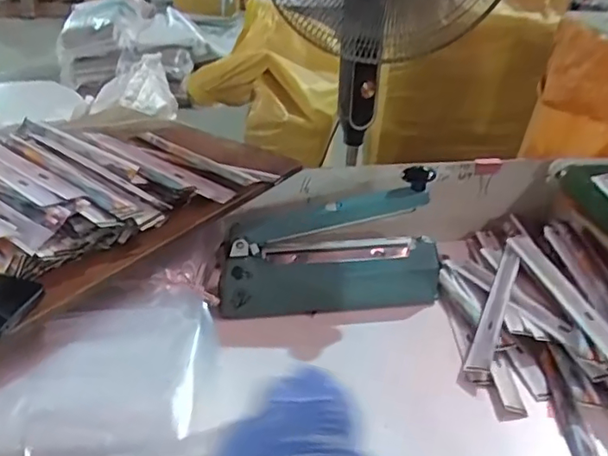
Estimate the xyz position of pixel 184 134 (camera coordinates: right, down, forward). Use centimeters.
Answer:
(-20.5, -16.1, 97.0)

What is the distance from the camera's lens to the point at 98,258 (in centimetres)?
62.5

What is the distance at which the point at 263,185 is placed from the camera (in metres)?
0.78

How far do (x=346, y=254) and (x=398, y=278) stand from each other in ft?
0.27

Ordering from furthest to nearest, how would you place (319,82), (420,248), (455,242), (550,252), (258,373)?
(319,82) > (455,242) > (550,252) > (420,248) > (258,373)

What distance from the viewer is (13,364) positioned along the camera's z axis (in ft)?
1.81

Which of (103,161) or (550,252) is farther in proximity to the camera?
(550,252)

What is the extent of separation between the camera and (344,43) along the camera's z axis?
1.13m

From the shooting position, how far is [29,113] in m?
2.18

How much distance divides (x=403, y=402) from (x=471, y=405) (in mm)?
82

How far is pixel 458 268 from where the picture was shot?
0.89 metres

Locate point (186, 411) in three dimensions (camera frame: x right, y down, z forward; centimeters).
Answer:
(-11.3, 17.7, 54.4)

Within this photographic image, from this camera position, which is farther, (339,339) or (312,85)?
(312,85)

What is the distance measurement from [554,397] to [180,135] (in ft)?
2.24

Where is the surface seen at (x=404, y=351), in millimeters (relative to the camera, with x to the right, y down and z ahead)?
(132, 162, 743)

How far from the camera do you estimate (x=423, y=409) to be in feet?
2.25

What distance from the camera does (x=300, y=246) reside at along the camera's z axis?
78.3 centimetres

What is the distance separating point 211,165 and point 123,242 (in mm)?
212

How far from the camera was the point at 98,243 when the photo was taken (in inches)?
25.65

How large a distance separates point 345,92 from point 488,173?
445 mm

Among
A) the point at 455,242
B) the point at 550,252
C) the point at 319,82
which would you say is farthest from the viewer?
the point at 319,82

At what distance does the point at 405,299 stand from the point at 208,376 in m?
0.30

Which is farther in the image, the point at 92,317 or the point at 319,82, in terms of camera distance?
the point at 319,82
